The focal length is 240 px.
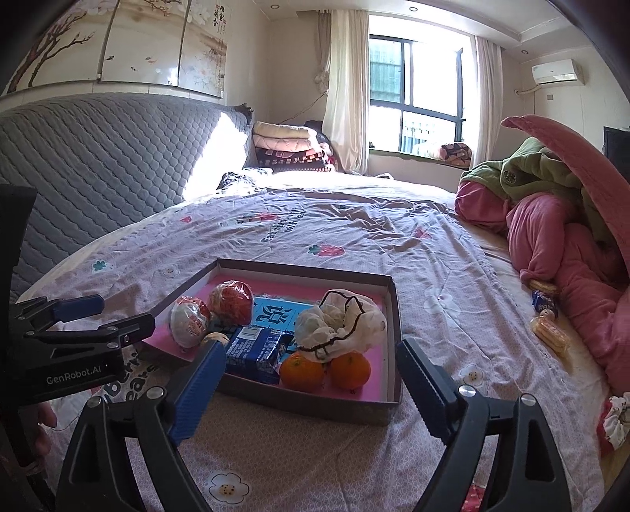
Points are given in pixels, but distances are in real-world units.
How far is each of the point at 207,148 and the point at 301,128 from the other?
89.6 cm

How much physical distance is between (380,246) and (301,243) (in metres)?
0.176

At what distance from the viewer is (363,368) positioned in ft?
0.660

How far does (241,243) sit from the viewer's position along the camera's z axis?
536 millimetres

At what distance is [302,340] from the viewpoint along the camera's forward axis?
210 millimetres

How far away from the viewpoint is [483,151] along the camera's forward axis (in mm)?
1998

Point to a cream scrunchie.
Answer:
[338,321]

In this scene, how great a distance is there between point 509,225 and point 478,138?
236.8 centimetres

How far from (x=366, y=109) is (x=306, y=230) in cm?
235.7

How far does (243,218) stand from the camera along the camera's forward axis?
0.661m

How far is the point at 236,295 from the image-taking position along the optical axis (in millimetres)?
278

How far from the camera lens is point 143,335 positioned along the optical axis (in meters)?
0.142

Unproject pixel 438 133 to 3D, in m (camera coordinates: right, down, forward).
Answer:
(1.827, -2.076, 2.734)

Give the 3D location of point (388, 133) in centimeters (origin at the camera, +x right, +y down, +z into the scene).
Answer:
(108.0, -202.2, 288.9)

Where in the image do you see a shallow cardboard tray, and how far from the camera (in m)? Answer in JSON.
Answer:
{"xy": [393, 335], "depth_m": 0.262}

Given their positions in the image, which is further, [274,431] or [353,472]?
[274,431]

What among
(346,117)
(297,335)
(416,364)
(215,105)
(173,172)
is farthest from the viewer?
(346,117)

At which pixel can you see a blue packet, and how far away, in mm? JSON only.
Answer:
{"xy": [254, 348], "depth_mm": 226}

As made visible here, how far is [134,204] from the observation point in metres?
0.716

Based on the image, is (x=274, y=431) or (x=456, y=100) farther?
(x=456, y=100)
